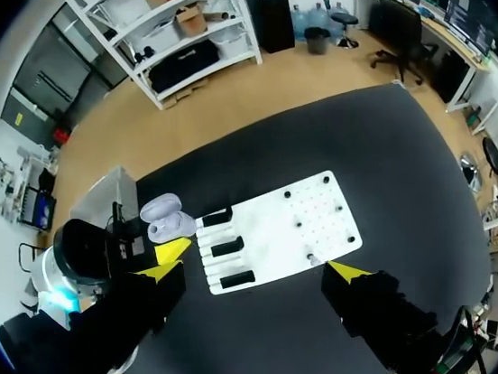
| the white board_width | 160mm. |
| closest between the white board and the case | The case. |
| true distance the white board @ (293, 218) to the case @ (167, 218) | 229mm. |
